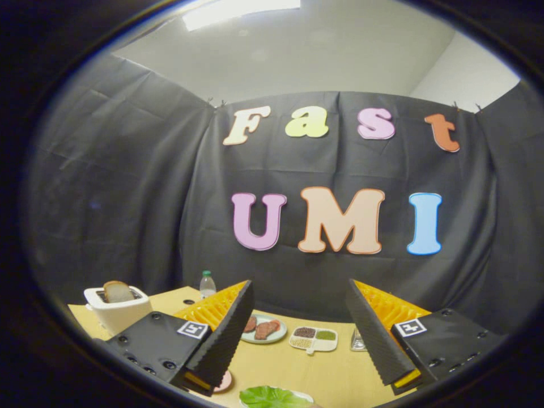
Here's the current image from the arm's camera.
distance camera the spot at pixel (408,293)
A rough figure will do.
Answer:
Looks like 532 mm.
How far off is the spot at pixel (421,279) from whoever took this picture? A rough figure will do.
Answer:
Close to 522 mm.
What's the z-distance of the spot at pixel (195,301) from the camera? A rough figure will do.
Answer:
Close to 706 mm.
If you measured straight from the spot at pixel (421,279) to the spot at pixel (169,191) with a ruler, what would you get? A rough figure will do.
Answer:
Just about 1401 mm.
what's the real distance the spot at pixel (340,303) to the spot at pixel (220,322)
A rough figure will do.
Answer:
Around 779 mm, point to point.
